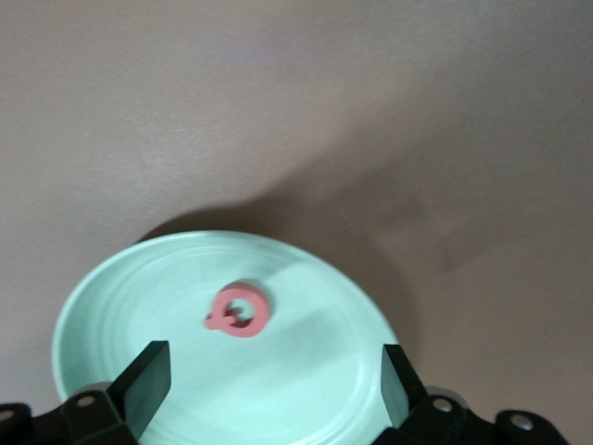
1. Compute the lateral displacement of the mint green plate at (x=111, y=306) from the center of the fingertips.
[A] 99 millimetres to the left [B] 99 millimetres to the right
[A] 99 millimetres to the left
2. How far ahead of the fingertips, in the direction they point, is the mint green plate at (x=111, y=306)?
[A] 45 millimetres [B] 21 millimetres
[A] 45 millimetres
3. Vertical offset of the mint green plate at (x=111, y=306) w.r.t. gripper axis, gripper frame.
12 millimetres up
